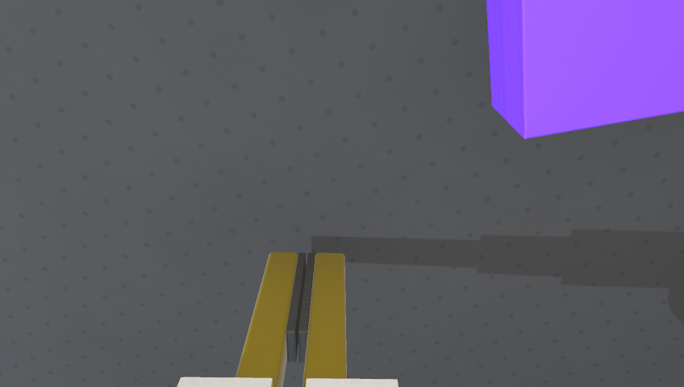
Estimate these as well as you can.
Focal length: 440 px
In the plane perpendicular to the gripper's axis, the tool must move to align with the block by 6.6 cm to the right and 7.0 cm up.
To bring the tool in line with the point at x=468, y=227, nudge it right.
Measured in the wrist cam image, the point at x=360, y=284's vertical distance from the end effector's aim line is 1.6 cm down.
The side-to-side move that centers the gripper on the point at x=360, y=284 is 1.9 cm to the right.
The vertical component of the point at x=468, y=227's offset from the gripper axis, in the wrist image, is 1.0 cm up.
The point at x=634, y=300 lies ahead of the gripper tips, along the gripper axis, by 0.8 cm.
The remaining forward travel before the fingers are even with the point at x=360, y=284 is 1.1 cm.
In the pointing direction, the distance still to close between the jaws and the point at x=468, y=227 is 0.9 cm.
